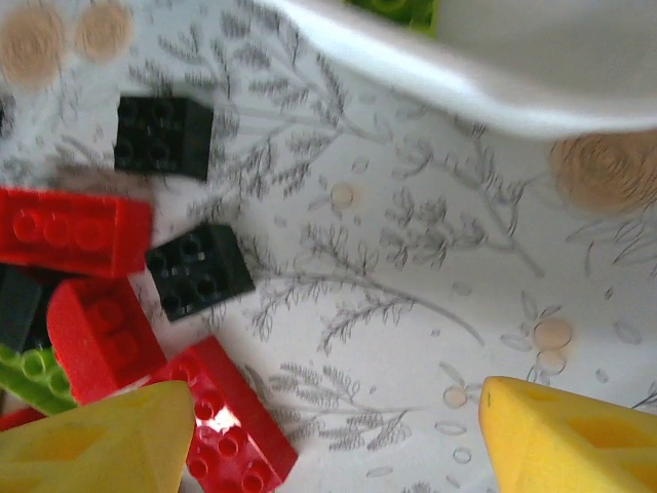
Prompt: Which half of a mirrored copy of this photo contains the part of the white tub seen at (541, 69), left or right?
Response: left

Prompt: If this photo were rotated a quarter turn clockwise, which part would the lime-green brick seen at (31, 375) end up in, top or bottom?
Response: top

Prompt: Suppose the white tub seen at (541, 69) gets flicked horizontally so it leaves the picture as soon as possible. Does it go right or left?
Response: right

Prompt: If the lime-green brick seen at (31, 375) were slid sideways to the farther side edge of the photo, which edge would it reach, left or right?
Response: right

